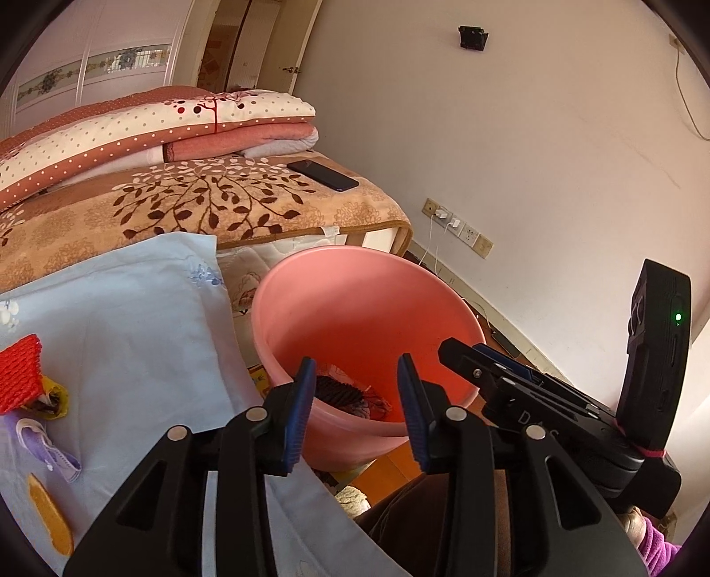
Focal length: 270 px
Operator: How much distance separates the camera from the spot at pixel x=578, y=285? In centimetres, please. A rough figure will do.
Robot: 86cm
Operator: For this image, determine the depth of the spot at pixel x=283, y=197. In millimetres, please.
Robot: 422mm
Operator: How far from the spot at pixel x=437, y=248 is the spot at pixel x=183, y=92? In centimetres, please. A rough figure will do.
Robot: 155cm
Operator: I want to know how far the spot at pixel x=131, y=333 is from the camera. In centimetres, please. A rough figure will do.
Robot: 18cm
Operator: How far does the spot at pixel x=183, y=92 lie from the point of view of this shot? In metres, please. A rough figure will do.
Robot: 0.86m
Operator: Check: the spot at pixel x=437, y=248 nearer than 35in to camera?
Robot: no
